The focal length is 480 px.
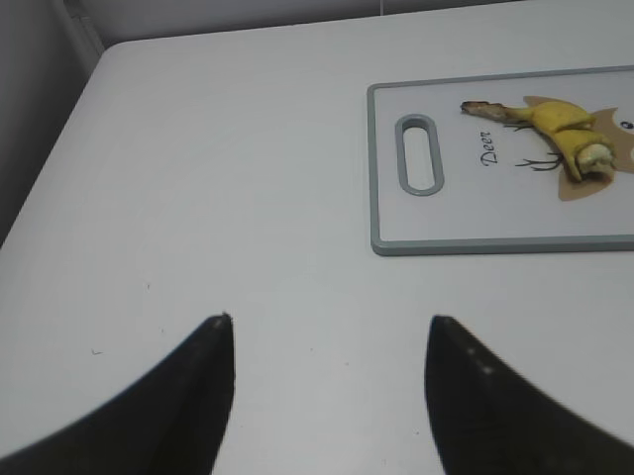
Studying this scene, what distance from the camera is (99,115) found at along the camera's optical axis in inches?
23.18

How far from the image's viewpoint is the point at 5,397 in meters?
0.371

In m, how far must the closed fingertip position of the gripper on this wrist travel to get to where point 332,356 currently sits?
0.246

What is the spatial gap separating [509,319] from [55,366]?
347 mm

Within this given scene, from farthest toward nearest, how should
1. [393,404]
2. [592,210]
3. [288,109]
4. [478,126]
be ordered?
[288,109]
[478,126]
[592,210]
[393,404]

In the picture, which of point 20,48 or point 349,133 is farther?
point 20,48

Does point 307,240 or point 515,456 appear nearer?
point 515,456

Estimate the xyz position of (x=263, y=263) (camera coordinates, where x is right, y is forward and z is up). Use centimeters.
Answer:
(-4.9, 41.8, -3.5)

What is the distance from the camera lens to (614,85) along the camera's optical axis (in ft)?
1.631

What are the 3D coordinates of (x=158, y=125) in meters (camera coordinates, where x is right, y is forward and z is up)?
(-0.186, 0.561, 0.113)

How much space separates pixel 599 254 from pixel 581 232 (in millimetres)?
22

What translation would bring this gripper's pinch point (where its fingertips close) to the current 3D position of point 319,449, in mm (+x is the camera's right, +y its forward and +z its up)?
(-2, 198, -115)

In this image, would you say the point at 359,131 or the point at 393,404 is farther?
the point at 359,131

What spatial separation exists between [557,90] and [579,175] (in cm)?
12.9

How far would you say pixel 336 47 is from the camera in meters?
0.614

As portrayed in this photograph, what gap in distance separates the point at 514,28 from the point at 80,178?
0.525 meters

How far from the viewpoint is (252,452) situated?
32.3 cm

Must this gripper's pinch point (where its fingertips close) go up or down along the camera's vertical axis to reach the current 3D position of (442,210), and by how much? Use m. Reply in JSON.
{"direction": "up", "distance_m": 0.044}

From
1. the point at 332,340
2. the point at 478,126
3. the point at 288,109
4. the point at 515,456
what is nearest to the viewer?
the point at 515,456

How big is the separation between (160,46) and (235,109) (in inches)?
7.88

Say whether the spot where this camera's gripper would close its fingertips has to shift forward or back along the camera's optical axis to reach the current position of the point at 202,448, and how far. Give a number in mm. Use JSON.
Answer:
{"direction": "back", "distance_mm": 24}

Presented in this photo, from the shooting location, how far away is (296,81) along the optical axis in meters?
0.579

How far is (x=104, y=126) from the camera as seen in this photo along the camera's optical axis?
0.573 m

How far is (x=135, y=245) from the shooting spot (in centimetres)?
45.0

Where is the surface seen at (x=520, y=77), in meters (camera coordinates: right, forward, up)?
(0.215, 0.525, 0.157)

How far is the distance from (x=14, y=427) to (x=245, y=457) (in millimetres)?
175

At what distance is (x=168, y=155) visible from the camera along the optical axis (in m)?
0.524
